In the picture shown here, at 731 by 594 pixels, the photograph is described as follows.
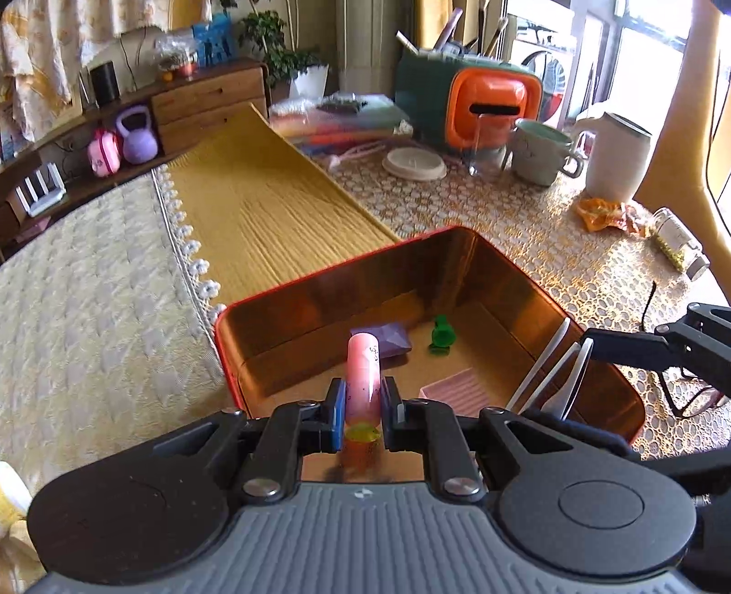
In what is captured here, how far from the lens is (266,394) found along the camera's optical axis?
8.00 inches

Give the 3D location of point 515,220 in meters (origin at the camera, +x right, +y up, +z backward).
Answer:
(0.171, 0.094, -0.346)

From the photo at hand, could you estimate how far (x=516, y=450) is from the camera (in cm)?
6.6

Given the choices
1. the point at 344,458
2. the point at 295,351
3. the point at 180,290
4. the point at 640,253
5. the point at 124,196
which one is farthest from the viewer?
the point at 124,196

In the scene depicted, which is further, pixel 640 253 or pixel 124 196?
pixel 124 196

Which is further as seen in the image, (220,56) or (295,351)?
(220,56)

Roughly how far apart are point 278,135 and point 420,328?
0.315 m

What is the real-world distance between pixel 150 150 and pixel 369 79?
103.6cm

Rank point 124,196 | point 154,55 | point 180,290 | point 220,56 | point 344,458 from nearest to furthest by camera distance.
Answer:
point 344,458, point 180,290, point 124,196, point 154,55, point 220,56

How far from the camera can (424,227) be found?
0.330 metres

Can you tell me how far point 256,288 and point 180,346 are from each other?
0.079m

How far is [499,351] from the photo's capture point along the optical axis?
227 mm

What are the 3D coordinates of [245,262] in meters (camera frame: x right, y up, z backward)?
(-0.103, 0.037, -0.291)

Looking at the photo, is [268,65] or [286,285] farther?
[268,65]

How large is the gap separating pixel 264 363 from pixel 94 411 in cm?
14.5

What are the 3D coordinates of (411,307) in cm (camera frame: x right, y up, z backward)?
(3.7, -0.3, -24.9)

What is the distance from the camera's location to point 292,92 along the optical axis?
4.210 feet

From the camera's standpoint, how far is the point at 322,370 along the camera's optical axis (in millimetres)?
216

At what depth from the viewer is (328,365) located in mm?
218

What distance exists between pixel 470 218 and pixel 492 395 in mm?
208

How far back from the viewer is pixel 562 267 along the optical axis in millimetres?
296

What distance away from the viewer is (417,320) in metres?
0.244

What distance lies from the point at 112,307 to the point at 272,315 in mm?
185
